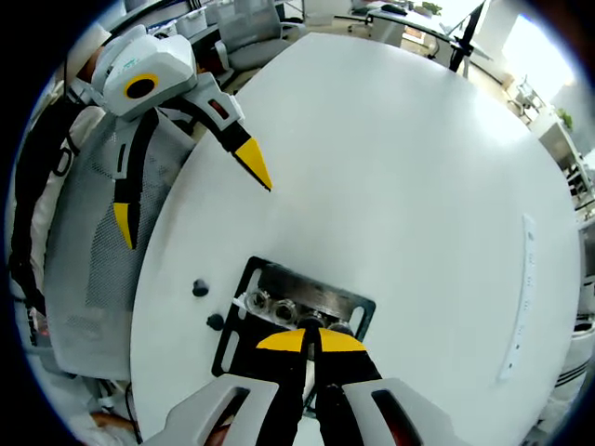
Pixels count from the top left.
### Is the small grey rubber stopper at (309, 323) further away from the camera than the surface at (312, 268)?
no

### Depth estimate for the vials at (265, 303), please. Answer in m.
~0.144m

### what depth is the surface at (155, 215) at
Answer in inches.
~9.7in

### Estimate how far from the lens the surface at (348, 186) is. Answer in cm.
~21.7cm

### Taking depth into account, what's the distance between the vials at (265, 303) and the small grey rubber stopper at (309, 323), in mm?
~39mm

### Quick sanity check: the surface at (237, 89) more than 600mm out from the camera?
yes

